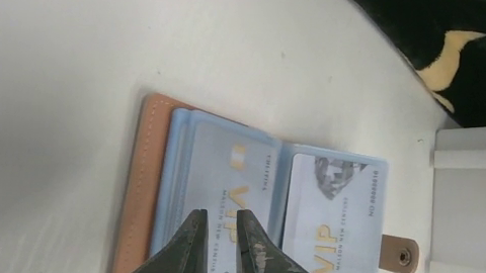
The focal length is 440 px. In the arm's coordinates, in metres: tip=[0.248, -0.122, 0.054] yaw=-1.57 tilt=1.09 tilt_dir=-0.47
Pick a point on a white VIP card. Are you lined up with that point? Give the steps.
White VIP card: at (335, 201)
Where the gripper would land if lowered vertically: (161, 213)
Gap right in the image ≈ 0.099 m
Gap up in the image ≈ 0.001 m
Image right, in the arm's axes = (cos(yaw), sin(yaw)) = (cos(-1.57), sin(-1.57)) = (0.001, -1.000)
Image up, in the arm's axes = (-sin(yaw), cos(yaw)) = (1.000, 0.001)
Move = gap right × image right + gap up × image up = 0.099 × (0.001, -1.000) + 0.001 × (1.000, 0.001) = (0.001, -0.099) m
Target = tip + move = (0.248, -0.122) + (0.001, -0.099) = (0.249, -0.221) m
Length of the move = √(0.001² + (-0.099)²) = 0.099 m
Lined up (within 0.02 m)? 0.099 ≥ 0.02, so no
